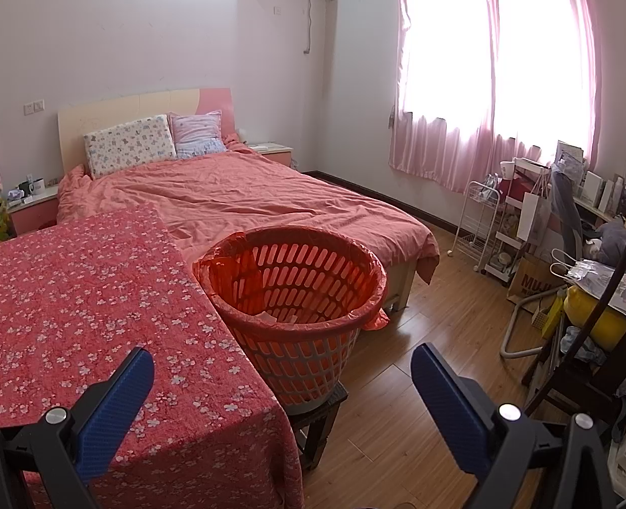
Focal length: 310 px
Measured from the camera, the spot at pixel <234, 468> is 250 mm away.
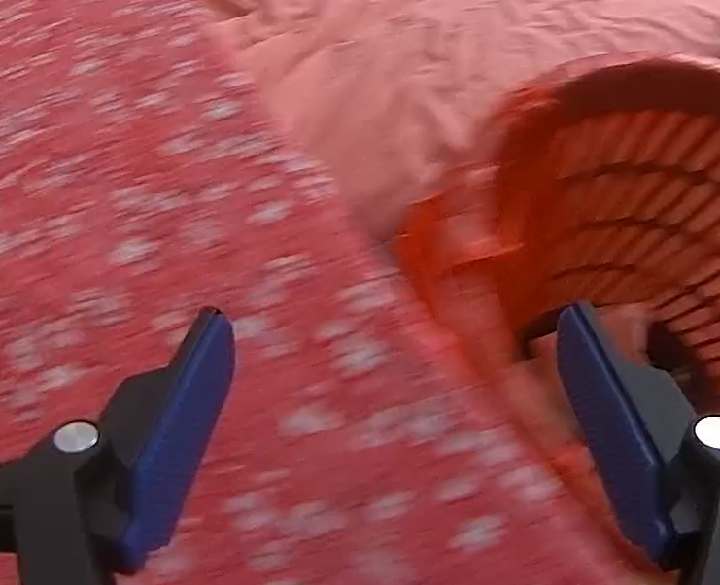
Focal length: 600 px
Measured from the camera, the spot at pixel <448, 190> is 230 mm away.
